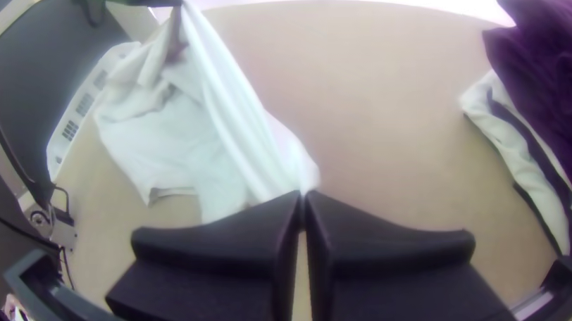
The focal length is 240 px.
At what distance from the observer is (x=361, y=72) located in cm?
28.8

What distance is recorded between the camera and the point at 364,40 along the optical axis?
1.025 feet

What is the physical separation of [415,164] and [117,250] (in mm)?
429

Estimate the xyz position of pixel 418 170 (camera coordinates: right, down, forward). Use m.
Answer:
(0.130, 0.013, 0.214)

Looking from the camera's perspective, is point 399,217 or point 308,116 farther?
point 308,116

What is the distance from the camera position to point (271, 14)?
42.7cm

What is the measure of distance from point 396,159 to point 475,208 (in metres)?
0.10

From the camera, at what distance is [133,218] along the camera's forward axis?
311 mm

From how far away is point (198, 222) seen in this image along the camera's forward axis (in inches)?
10.14

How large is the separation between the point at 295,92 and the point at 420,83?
16.2 centimetres

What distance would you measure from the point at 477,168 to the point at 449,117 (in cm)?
6.8

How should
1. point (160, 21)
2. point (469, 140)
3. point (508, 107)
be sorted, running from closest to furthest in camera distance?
point (508, 107), point (469, 140), point (160, 21)

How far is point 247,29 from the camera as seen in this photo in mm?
427

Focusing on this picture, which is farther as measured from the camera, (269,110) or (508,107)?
(269,110)

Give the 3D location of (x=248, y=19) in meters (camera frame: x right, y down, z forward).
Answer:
(-0.086, -0.297, 0.448)

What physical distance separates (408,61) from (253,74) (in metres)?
0.23

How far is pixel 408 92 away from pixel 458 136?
81 millimetres

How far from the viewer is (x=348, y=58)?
30.7cm

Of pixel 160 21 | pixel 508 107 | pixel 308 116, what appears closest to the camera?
pixel 508 107

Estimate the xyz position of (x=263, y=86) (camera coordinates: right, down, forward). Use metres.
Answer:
(-0.034, -0.106, 0.334)

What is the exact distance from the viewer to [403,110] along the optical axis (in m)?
0.25

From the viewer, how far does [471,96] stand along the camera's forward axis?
0.615ft

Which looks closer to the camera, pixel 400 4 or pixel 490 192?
pixel 490 192
